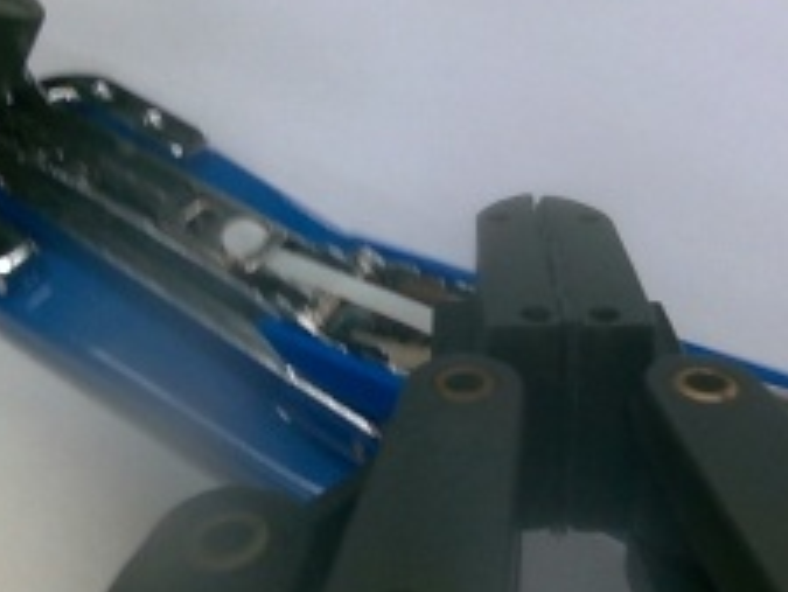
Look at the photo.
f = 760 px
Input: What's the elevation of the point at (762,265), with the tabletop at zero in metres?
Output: 0.000
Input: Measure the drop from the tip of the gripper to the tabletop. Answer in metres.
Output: 0.047
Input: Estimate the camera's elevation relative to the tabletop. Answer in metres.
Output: 0.129
